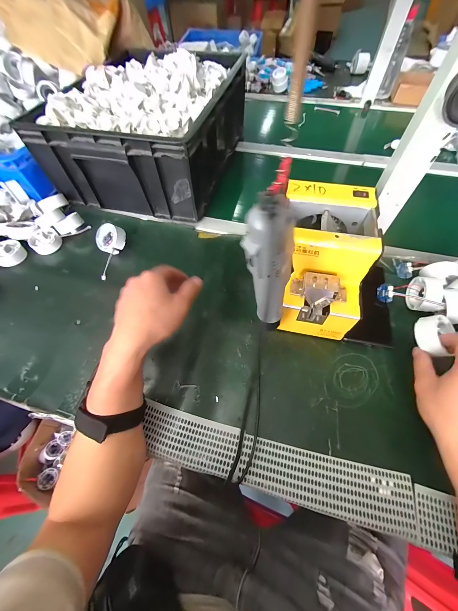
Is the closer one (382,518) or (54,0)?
(382,518)

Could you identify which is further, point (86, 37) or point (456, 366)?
point (86, 37)

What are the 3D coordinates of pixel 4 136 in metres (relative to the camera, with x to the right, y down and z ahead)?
(-0.555, -0.417, 0.605)

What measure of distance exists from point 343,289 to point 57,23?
886 millimetres

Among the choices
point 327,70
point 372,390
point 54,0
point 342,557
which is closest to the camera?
point 372,390

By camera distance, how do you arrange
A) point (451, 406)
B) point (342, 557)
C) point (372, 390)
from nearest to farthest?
point (451, 406)
point (372, 390)
point (342, 557)

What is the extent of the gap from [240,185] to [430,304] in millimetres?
698

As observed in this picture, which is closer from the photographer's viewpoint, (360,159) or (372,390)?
(372,390)

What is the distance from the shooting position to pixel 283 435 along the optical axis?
0.32 meters

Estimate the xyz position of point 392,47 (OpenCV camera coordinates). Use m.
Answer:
(0.467, -0.737, 0.700)

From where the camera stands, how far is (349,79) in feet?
3.15

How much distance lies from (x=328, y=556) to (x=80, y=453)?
0.42 metres

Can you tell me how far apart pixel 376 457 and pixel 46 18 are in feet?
3.54

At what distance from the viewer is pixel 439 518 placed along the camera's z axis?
10.47 inches

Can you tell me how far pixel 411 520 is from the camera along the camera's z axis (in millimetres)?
272

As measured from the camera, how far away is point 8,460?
0.82m

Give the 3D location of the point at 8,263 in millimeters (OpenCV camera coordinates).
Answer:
(-442, -84, 490)

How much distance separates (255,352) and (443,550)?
0.29 m

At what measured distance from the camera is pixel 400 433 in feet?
1.04

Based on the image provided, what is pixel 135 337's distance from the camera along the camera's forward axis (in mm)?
258

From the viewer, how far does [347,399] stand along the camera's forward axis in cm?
34.0

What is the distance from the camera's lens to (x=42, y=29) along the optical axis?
0.57 metres

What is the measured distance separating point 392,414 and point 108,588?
1.519 ft
